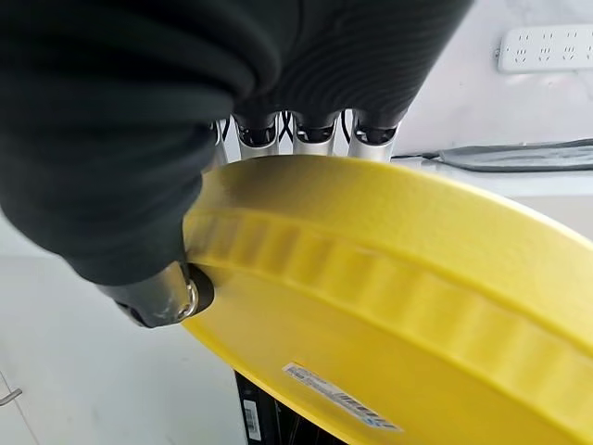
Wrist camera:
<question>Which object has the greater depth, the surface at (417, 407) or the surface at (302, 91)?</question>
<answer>surface at (417, 407)</answer>
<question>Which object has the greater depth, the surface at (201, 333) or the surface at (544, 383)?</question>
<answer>surface at (201, 333)</answer>
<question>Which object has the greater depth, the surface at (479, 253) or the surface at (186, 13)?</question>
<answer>surface at (479, 253)</answer>
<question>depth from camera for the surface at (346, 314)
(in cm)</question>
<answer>7.2</answer>
